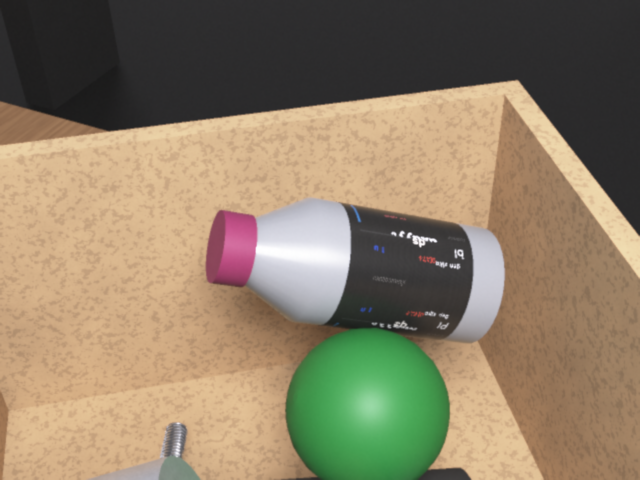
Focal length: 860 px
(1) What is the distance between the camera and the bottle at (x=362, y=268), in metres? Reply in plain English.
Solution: Roughly 0.340 metres.
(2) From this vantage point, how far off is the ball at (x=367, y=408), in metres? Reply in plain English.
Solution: Estimated at 0.319 metres.
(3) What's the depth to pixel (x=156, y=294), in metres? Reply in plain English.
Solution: About 0.459 metres from the camera.
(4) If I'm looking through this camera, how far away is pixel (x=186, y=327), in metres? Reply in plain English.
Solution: 0.478 metres from the camera.
